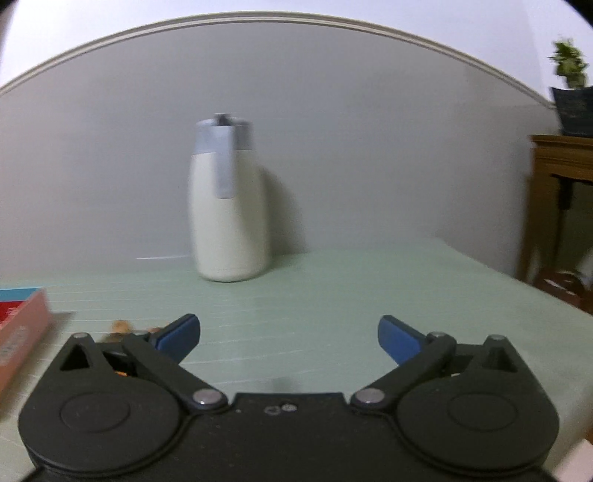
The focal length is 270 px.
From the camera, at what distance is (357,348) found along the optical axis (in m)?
0.266

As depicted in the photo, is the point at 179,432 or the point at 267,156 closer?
the point at 179,432

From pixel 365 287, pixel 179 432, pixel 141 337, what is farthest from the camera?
pixel 365 287

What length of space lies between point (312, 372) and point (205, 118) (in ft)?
1.611

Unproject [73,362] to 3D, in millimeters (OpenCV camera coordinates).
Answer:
(-72, 37, 65)

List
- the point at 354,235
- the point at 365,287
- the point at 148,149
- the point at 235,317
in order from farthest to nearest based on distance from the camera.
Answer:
1. the point at 354,235
2. the point at 148,149
3. the point at 365,287
4. the point at 235,317

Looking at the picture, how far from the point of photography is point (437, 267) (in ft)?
1.524

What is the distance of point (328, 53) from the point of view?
487 millimetres

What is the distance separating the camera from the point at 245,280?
0.452 meters

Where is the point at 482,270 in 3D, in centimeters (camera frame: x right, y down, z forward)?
(36.8, 3.6, 43.1)

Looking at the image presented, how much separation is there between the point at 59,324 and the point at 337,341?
0.393 meters

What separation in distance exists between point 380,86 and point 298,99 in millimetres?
198

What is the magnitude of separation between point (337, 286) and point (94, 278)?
48.0cm

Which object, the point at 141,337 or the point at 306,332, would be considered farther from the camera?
the point at 306,332

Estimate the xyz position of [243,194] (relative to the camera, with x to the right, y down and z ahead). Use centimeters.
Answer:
(-7.0, -8.8, 41.3)

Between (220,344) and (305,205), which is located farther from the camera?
(305,205)

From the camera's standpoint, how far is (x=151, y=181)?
0.502 metres

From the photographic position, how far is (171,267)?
0.522 meters

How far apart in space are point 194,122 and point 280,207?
25.0 centimetres

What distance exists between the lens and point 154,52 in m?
0.424

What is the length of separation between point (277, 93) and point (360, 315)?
44.9 cm

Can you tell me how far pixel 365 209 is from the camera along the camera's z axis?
1.952ft

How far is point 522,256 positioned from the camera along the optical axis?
755 millimetres
